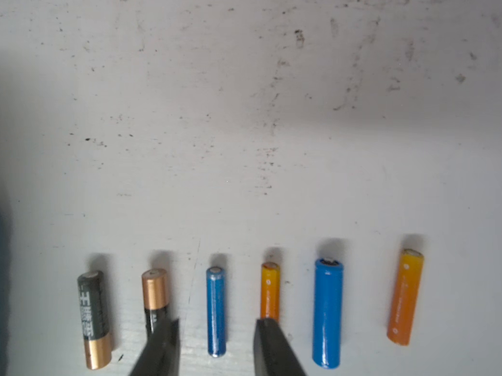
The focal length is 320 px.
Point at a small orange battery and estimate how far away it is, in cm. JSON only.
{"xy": [412, 258], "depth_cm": 16.0}
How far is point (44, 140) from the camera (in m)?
0.19
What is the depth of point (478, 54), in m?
0.16
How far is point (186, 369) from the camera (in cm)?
18.7
